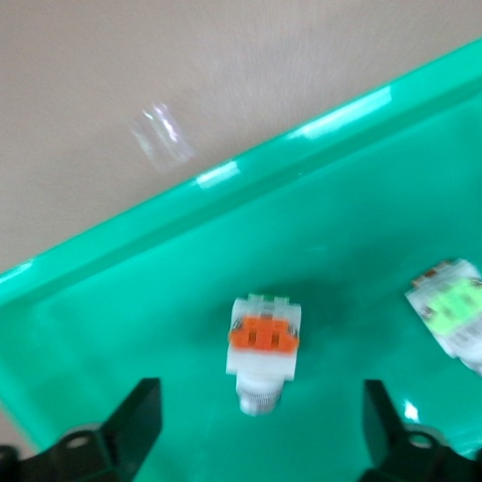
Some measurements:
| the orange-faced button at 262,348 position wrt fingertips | Left 0.00 m / up 0.01 m / forward 0.03 m |
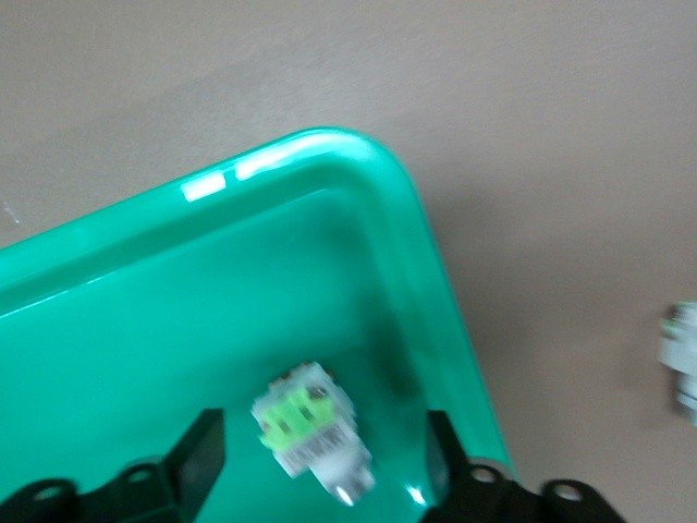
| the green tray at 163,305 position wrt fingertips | Left 0.08 m / up 0.04 m / forward 0.04 m |
